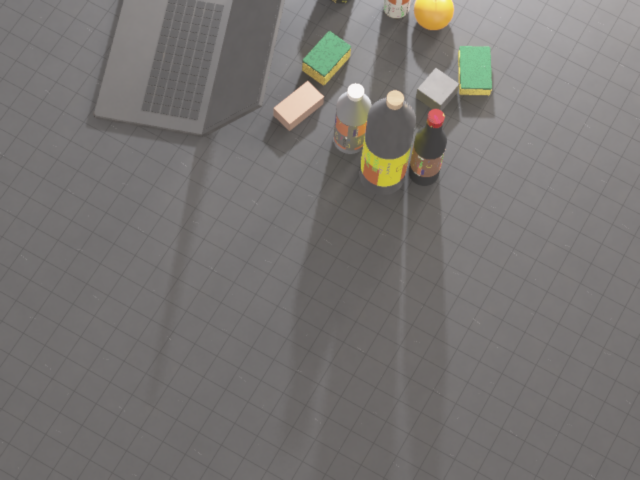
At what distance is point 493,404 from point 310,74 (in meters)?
0.753

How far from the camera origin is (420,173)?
3.136m

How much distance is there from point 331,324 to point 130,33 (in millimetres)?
725

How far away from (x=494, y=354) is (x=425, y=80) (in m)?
0.567

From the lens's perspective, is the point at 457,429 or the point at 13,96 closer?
the point at 457,429

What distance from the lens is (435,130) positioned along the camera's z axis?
118.15 inches

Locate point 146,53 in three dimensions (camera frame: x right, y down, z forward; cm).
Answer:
(-34.3, -36.8, 326.0)

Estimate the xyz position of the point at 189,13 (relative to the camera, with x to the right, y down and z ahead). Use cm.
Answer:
(-26.1, -45.3, 329.9)

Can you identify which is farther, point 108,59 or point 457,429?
point 108,59

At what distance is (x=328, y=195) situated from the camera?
3166mm

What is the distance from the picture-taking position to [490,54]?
10.732 feet

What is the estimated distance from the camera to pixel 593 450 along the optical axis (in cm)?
298.5

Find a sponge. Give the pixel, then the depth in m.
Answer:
[326,58], 3.239 m

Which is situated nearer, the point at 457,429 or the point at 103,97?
the point at 457,429

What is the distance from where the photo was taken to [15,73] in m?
3.244

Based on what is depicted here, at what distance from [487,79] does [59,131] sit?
84.3cm

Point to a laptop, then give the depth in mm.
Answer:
[188, 63], 3254 mm

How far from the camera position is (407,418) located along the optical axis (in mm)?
2995

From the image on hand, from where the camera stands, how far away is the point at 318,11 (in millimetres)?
3328
